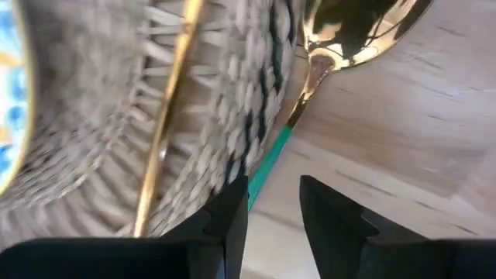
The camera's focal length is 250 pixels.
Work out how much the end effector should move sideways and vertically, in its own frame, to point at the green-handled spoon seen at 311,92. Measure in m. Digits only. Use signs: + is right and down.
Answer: (0.016, -0.037)
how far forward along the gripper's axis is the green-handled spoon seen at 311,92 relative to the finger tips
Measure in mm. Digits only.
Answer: 15
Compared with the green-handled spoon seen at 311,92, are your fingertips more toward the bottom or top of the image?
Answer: bottom
